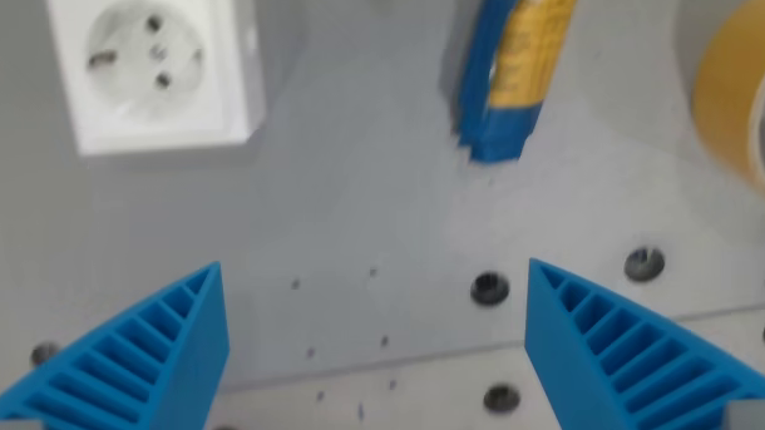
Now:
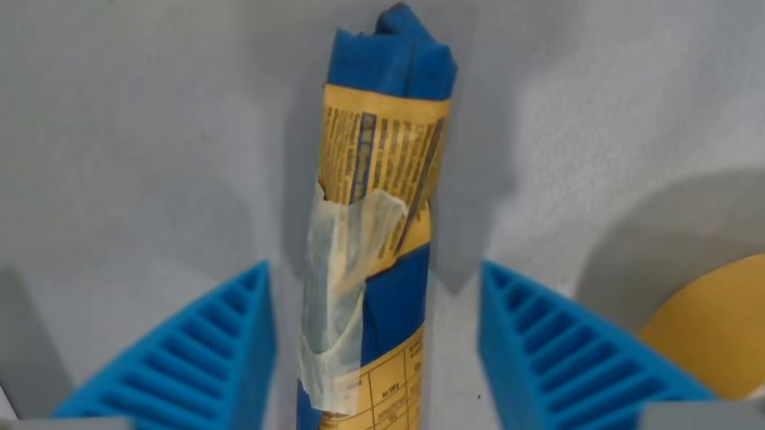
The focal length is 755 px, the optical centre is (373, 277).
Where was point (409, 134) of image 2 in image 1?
out of view
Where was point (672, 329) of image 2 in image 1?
[755, 12]
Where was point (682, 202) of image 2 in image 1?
out of view
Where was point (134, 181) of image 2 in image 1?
out of view
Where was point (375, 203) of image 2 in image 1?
out of view
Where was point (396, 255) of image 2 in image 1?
out of view
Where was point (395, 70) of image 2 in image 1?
out of view
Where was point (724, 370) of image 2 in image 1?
out of view
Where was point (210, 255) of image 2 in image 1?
out of view
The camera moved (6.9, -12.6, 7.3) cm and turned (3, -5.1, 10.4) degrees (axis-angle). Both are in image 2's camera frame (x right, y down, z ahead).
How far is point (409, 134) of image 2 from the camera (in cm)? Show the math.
Same point in image 1: out of view, so can't triangulate
Depth ≈ 16.2 cm
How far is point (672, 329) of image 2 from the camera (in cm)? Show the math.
Same point in image 1: (755, 12)
Lens distortion: small
Corrected for the turn = (755, 12) rotated by (-3, 5.1, -10.4) degrees = (781, -28)
Parallax in y = -28 − 329 = -357 px
Pixels from centre = -28 − 277 = -305 px
Depth = (focal length × move down − pixels from centre × move ahead) / parallax = (755 × (-12.6) − (-305) × 7.3) / (-357) = (-9513 − (-2226.5)) / (-357) = -7286.5 / (-357) = 20.4 cm
